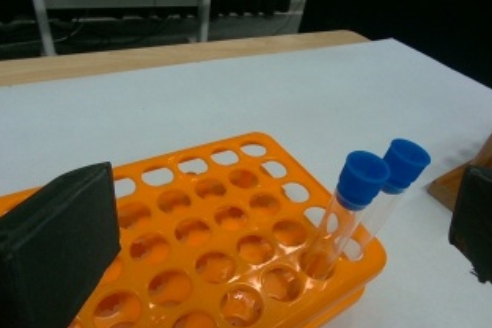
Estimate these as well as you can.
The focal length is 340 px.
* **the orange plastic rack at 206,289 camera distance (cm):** 15
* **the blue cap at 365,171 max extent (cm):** 2
